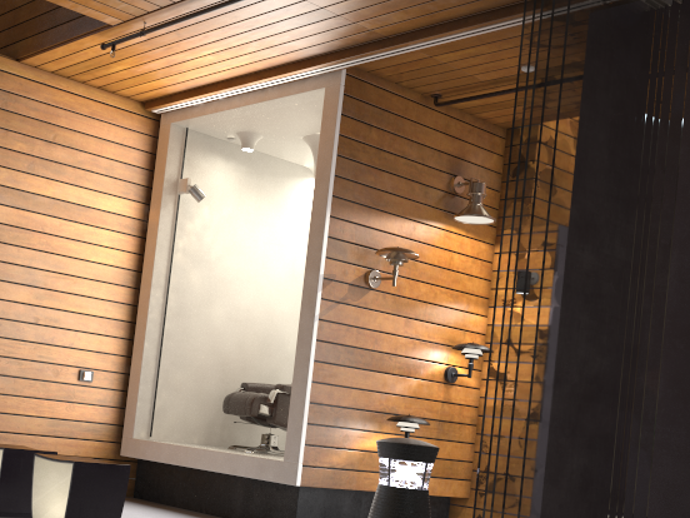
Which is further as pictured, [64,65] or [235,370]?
[235,370]

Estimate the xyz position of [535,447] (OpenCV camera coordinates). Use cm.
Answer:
(78, 77, 456)

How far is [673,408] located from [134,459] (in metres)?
4.49

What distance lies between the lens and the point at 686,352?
5410 mm

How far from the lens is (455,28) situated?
6446mm

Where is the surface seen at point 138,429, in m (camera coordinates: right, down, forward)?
(-1.57, 1.30, 8.27)

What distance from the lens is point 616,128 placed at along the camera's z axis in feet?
16.5

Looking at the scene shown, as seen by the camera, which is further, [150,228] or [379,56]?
[150,228]

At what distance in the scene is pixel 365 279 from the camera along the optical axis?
739 centimetres

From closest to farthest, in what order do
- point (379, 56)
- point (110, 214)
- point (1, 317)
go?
1. point (379, 56)
2. point (1, 317)
3. point (110, 214)

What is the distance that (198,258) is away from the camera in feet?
28.7

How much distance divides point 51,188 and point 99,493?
319 centimetres

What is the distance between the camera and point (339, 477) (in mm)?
7161

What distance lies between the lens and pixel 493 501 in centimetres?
458

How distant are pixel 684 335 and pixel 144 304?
14.3 feet

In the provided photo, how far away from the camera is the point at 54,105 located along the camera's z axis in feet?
26.6

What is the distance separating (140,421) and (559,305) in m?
4.46

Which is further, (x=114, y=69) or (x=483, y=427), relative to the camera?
(x=114, y=69)

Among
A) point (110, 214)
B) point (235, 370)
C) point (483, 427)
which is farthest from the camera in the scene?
point (235, 370)

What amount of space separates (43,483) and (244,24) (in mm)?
2987

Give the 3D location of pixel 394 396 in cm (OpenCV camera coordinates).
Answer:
(34, 93, 756)

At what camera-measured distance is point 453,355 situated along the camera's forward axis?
8.00 m

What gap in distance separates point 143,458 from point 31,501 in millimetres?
2461
